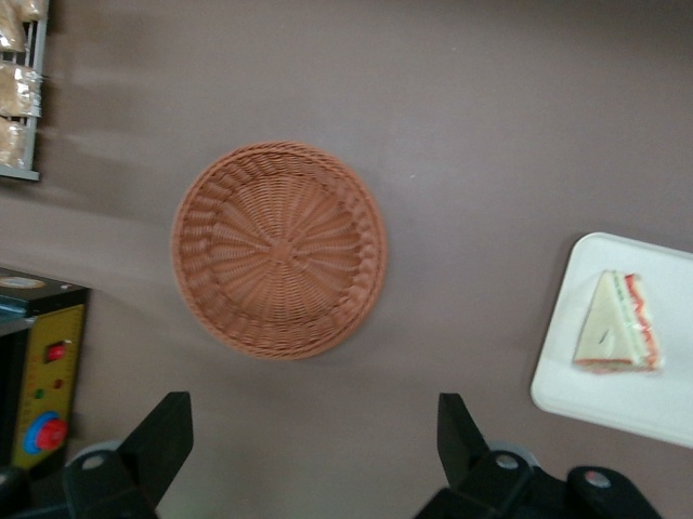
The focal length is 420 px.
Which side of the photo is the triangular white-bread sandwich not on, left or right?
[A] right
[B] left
B
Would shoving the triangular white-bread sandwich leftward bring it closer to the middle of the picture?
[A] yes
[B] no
A
